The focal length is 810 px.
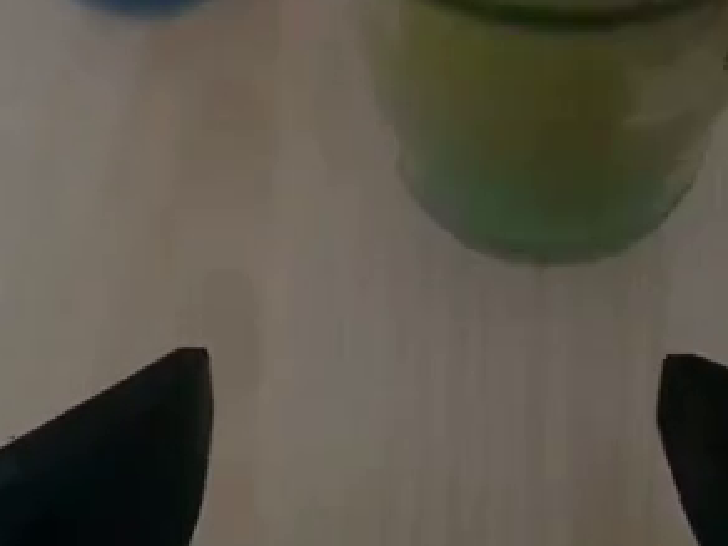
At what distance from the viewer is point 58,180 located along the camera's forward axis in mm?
191

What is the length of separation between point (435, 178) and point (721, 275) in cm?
6.2

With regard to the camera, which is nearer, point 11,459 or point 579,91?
point 11,459

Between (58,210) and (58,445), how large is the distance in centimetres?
12.5

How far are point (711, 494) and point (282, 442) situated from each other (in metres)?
0.092

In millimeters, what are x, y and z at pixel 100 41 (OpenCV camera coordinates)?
(-65, -57, 199)

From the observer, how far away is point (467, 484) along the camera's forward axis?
157mm

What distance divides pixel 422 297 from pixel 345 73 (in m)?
0.057

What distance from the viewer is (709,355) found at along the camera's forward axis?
0.156 meters

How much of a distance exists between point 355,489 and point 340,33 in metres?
0.103

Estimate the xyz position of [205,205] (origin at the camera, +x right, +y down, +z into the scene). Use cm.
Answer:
(-3.6, -1.5, 18.3)

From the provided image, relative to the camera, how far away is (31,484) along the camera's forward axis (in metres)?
0.068

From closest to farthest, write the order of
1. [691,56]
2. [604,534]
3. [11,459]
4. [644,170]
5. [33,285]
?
1. [11,459]
2. [691,56]
3. [644,170]
4. [604,534]
5. [33,285]

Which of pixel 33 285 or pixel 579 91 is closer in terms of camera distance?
pixel 579 91

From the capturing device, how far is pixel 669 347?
6.20 inches

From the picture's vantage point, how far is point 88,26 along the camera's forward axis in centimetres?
20.1

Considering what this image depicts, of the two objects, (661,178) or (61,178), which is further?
(61,178)

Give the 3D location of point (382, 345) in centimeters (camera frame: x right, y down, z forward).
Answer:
(0.4, 1.5, 16.8)

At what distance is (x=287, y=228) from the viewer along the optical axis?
17.8cm

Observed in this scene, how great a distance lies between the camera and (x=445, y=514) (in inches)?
6.16

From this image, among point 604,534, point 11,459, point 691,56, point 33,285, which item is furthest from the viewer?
point 33,285

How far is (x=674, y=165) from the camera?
0.441 ft
